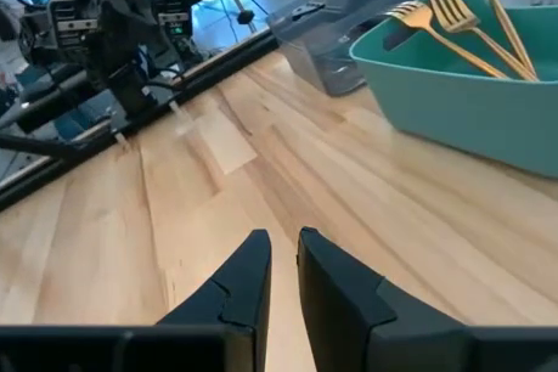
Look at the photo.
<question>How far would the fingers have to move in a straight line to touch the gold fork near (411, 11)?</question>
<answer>316 millimetres</answer>
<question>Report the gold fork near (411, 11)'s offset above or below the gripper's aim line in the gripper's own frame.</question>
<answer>up 70 millimetres</answer>
